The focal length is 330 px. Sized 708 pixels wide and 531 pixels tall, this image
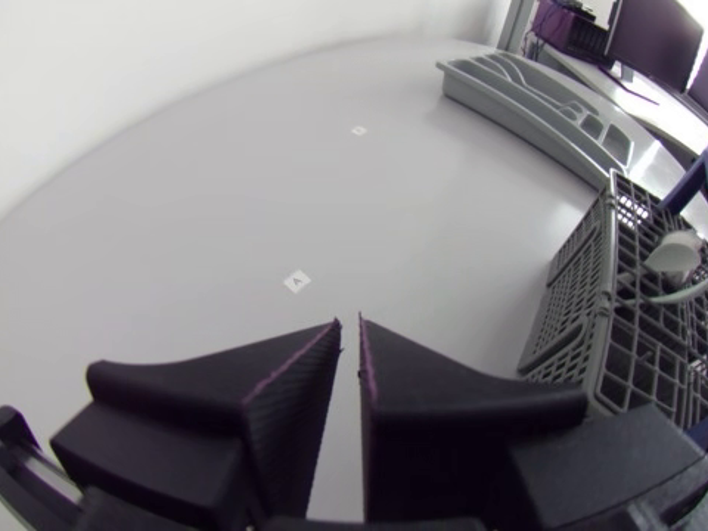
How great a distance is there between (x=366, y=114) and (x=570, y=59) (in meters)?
1.149

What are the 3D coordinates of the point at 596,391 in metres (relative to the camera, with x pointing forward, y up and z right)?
(0.113, -0.059, 0.107)

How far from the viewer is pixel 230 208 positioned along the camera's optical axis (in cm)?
30.7

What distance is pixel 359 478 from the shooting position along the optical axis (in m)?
0.185

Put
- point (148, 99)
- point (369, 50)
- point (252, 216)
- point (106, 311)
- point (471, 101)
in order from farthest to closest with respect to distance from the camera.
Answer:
point (369, 50)
point (471, 101)
point (148, 99)
point (252, 216)
point (106, 311)

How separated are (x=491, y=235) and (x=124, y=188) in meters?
0.408

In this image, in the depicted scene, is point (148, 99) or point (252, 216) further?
point (148, 99)

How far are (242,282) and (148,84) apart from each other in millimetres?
371

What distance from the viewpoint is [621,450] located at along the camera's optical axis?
3.0cm

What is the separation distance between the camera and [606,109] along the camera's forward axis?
0.636m

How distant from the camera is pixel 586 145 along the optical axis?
1.361 ft

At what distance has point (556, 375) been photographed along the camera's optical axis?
16.1 cm

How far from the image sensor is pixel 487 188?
1.176 ft

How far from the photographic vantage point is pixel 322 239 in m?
0.294

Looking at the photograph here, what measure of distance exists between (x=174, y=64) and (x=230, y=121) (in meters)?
0.156

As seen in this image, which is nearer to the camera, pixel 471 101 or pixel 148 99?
pixel 148 99

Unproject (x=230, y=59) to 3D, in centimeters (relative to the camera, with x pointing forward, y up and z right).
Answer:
(46.1, 34.2, -21.5)
